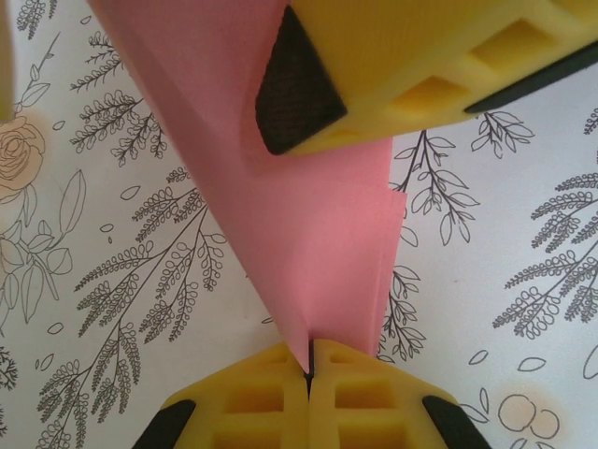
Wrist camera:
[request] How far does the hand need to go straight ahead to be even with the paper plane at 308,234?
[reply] 1.7 centimetres
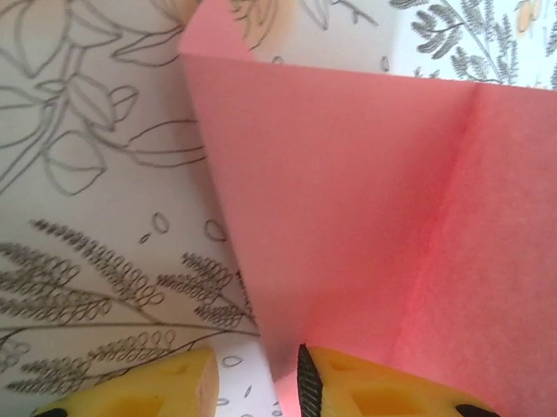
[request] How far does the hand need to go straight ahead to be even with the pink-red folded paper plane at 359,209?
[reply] 2.3 centimetres
